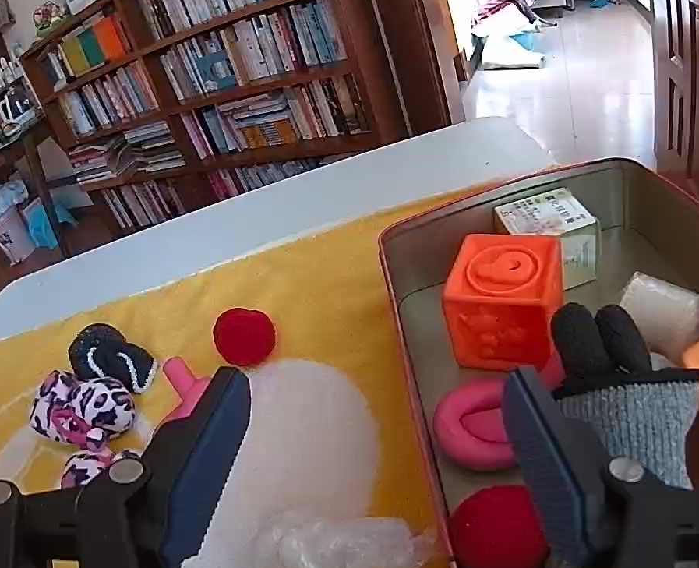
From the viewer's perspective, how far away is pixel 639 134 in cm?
169.1

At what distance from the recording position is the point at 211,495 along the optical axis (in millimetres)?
89

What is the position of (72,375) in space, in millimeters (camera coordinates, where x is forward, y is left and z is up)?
(309, 206, -71)

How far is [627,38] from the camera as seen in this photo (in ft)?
8.557

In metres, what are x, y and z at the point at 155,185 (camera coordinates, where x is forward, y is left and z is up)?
(1.975, 0.867, 0.423)

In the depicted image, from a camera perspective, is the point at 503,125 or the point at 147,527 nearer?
the point at 147,527

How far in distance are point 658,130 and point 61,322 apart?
1628 mm

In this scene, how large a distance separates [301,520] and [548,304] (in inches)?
5.78

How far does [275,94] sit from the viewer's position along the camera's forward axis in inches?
58.84

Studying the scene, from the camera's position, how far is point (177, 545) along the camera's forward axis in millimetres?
69

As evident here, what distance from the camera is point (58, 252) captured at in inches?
97.48

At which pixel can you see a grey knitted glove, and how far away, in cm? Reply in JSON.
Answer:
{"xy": [633, 411], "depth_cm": 13.2}

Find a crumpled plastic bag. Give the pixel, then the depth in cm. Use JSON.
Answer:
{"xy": [341, 557], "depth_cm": 15.8}

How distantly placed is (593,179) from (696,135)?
3.295 ft

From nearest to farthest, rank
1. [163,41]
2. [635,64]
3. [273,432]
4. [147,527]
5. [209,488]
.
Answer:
[147,527], [209,488], [273,432], [163,41], [635,64]

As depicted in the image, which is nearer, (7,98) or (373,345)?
(373,345)

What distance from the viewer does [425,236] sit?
11.59 inches

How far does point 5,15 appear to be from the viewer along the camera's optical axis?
68.93 inches

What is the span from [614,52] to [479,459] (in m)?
3.203
